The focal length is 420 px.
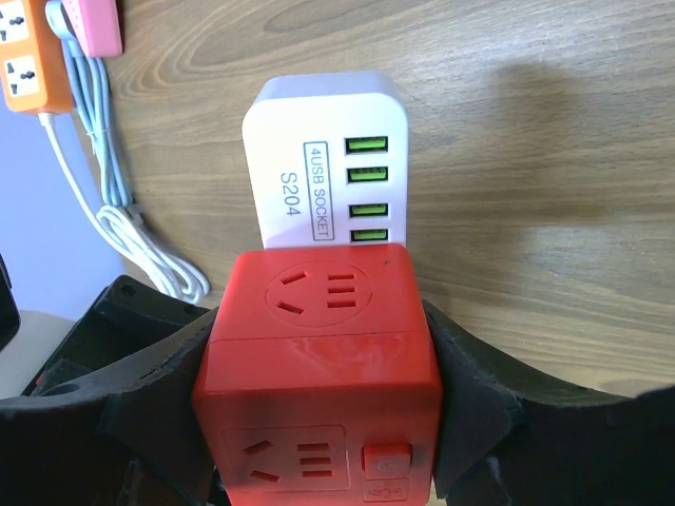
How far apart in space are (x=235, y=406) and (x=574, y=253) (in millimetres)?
173

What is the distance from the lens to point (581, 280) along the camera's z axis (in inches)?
7.83

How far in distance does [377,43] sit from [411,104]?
0.126 ft

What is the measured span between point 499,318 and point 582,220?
0.238 ft

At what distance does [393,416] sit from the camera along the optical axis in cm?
9.7

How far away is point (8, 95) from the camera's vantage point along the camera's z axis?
40.0 centimetres

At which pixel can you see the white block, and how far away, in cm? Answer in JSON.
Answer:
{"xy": [327, 148], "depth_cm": 11.4}

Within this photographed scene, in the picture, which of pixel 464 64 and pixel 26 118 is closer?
pixel 464 64

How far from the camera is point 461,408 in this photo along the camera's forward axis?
8.9 cm

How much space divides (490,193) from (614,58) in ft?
0.246

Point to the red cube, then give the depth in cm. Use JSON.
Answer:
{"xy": [315, 359], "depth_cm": 10.0}

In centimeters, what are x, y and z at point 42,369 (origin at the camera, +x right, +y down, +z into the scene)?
(-12.4, 4.8, 17.3)

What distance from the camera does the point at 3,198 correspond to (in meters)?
0.541

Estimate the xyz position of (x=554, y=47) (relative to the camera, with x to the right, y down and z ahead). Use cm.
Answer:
(9.0, -8.7, 17.3)

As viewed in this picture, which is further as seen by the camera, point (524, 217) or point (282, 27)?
point (282, 27)

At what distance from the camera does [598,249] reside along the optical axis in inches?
7.45

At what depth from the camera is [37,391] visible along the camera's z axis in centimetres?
15.6

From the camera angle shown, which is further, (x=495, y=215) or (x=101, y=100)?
(x=101, y=100)

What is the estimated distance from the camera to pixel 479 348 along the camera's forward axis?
9.7 centimetres
